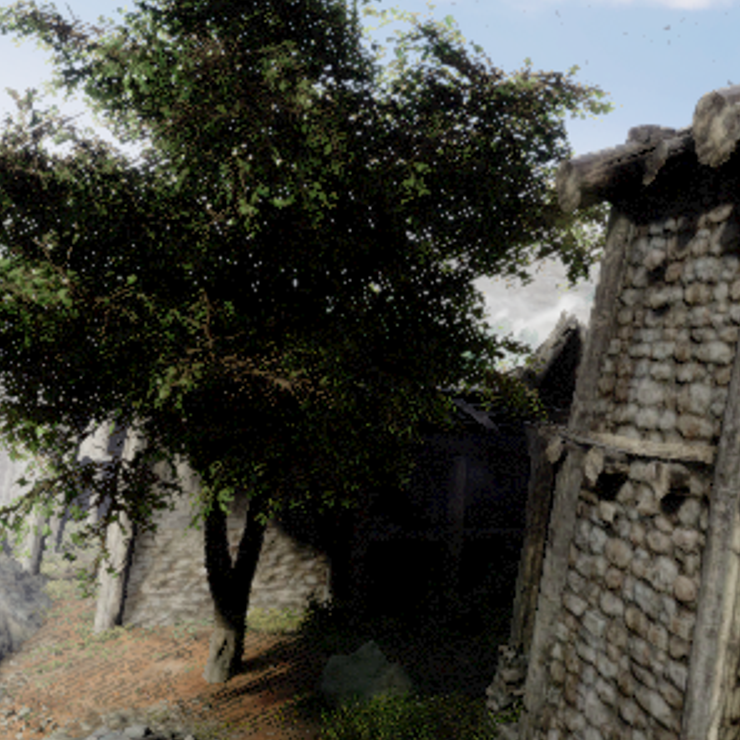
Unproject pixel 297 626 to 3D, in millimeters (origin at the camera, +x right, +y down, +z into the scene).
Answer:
(-1462, 6020, 19858)

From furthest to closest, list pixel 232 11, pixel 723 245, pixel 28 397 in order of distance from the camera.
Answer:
pixel 232 11, pixel 28 397, pixel 723 245

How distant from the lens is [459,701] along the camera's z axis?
13873 mm

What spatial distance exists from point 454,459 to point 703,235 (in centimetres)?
1363

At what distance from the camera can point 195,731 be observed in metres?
13.6

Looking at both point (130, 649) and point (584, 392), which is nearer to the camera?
point (584, 392)

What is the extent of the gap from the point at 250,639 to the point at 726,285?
14.8 m

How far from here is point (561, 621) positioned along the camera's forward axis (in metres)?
8.15

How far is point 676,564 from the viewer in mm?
6428

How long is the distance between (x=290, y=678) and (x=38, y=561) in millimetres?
11446

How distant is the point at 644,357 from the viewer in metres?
7.48

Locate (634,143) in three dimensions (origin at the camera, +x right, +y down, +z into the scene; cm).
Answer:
(286, -245, 809)

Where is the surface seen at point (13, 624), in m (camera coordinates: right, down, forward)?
(-7.66, 5.65, 20.20)

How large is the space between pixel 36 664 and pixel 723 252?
54.7 feet

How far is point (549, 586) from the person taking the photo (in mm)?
8299

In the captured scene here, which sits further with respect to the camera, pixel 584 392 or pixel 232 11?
pixel 232 11

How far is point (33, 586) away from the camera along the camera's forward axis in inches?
929

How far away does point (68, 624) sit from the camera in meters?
21.2

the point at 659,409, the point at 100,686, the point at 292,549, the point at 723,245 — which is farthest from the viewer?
the point at 292,549

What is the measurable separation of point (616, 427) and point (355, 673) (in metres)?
9.08

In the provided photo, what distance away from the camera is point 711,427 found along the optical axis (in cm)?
627

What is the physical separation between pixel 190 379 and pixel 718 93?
618 centimetres
